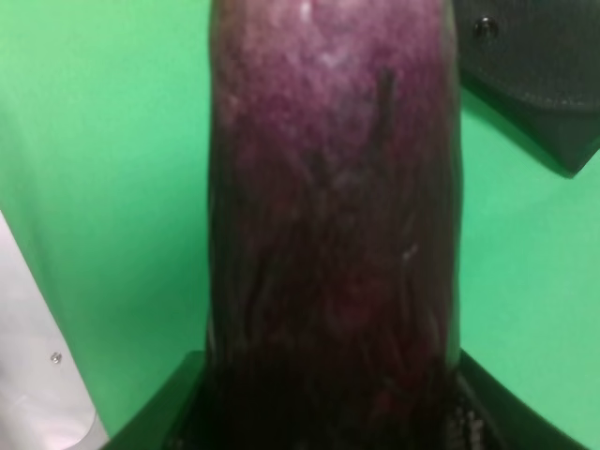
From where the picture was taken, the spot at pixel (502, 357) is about 0.305 metres away.
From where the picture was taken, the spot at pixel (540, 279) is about 0.299 metres away.
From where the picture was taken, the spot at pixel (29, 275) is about 0.315 metres away.
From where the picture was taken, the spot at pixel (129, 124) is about 0.288 metres away.
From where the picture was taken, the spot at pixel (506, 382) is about 0.307 metres away.
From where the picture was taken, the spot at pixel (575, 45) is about 0.251 metres away.
